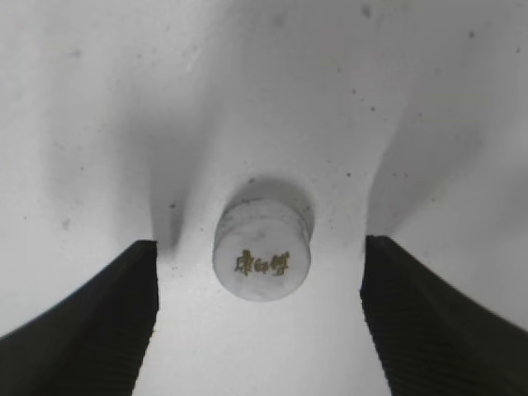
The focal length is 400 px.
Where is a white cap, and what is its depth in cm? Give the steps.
Position in the image: (261, 256)
Opposite edges: (261, 200), (261, 300)
Size in the image = 300 - 200 = 100 px
Actual size: about 2.9 cm
Distance from the camera = focal length * actual size / size in the image = 400 * 2.9 / 100 = 11.6 cm
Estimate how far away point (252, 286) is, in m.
0.114
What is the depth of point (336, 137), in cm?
11.1
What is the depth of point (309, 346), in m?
0.148
